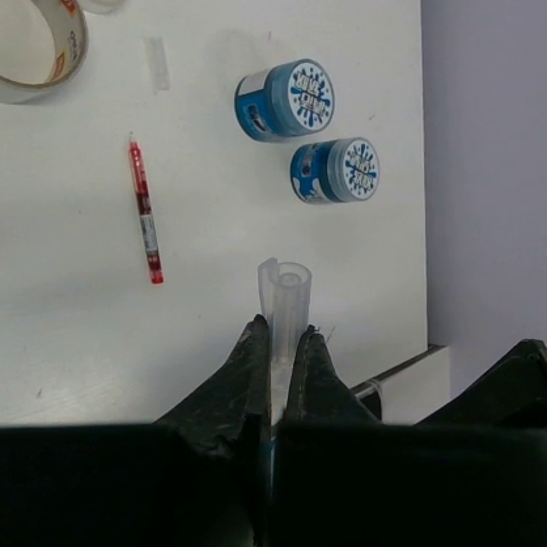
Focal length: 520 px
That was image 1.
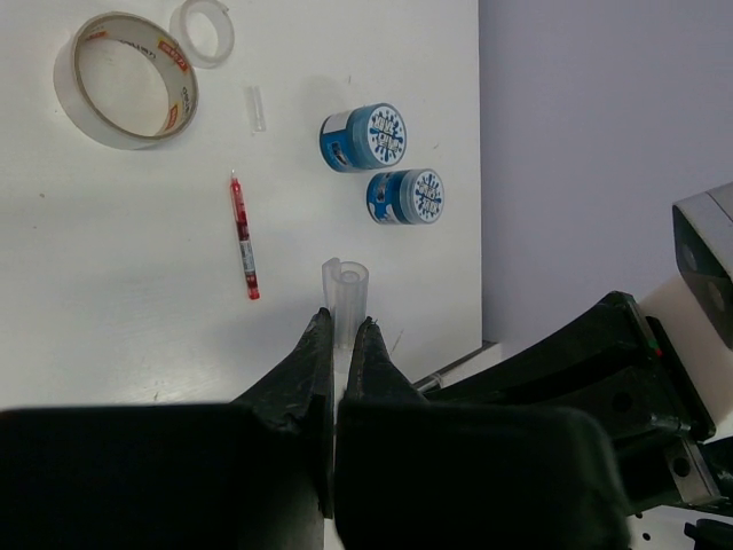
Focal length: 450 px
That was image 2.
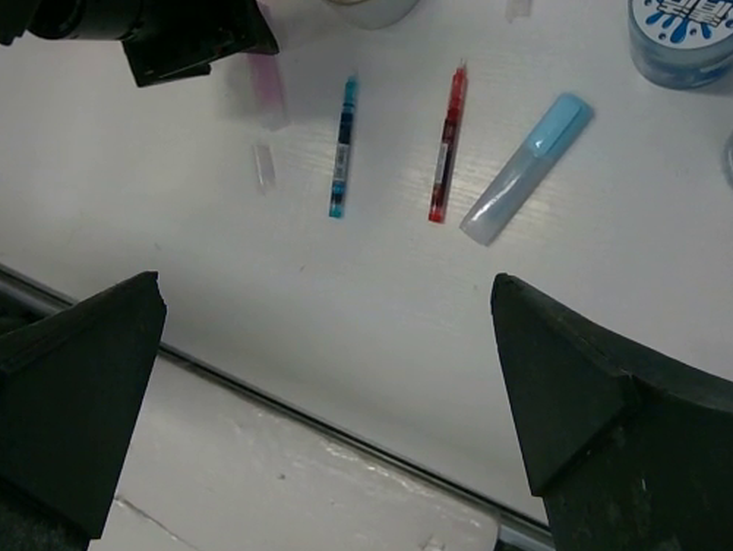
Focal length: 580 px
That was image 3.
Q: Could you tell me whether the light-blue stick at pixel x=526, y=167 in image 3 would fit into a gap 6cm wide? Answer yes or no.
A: yes
